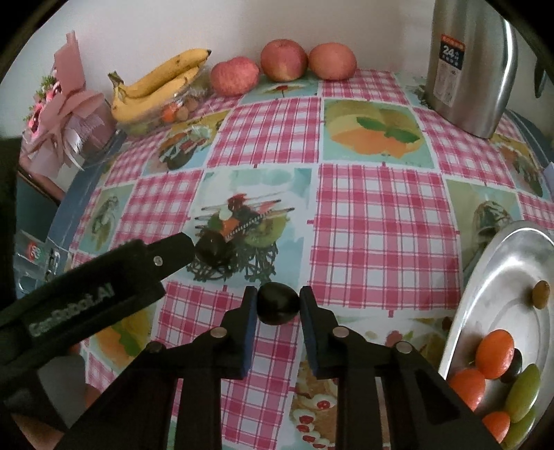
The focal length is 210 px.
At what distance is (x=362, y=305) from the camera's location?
129 millimetres

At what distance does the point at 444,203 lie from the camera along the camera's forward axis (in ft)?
0.456

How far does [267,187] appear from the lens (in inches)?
7.32

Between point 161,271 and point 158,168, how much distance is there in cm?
21.5

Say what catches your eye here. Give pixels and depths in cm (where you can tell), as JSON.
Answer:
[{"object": "pink bouquet", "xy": [66, 114]}, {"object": "dark plum", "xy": [278, 303], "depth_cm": 11.5}, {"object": "steel kettle", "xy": [467, 66]}, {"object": "brown fruit", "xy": [541, 294]}, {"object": "steel plate", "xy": [512, 277]}]

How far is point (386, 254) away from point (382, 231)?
1.9 cm

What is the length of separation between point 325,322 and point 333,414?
84 millimetres

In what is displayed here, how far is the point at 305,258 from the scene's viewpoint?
152 mm

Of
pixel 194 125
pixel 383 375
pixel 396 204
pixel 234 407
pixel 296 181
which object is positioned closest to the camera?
pixel 383 375

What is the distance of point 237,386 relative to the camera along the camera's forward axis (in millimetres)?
123

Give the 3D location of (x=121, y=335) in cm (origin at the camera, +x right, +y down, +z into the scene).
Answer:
(-16.1, 10.1, 15.9)

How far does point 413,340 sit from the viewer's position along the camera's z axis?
109 millimetres

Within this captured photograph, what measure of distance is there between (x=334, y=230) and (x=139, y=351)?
0.676 feet

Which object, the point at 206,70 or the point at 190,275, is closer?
the point at 190,275

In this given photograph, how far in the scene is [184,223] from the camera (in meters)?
0.194

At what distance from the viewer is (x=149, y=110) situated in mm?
252

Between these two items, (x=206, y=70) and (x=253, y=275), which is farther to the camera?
(x=206, y=70)

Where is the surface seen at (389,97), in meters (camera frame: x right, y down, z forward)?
(0.151, -0.189, 0.207)
